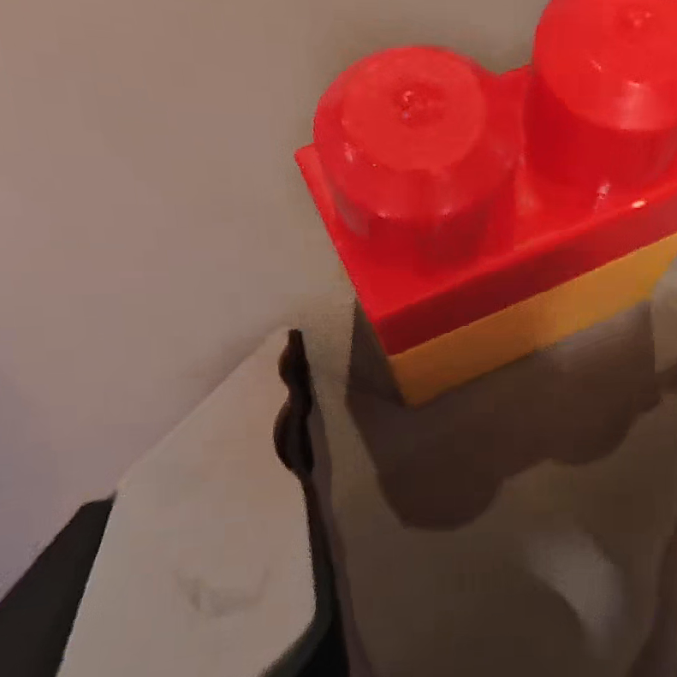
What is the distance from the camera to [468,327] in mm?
120

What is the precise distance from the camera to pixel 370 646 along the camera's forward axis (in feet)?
0.46

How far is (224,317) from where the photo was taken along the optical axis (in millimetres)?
171

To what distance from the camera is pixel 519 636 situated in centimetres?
13.6

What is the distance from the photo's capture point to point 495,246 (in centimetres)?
10.1

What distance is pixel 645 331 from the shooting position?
150 mm

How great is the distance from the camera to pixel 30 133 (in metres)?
0.20

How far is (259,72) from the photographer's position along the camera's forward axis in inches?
7.51

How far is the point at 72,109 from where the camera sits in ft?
0.64
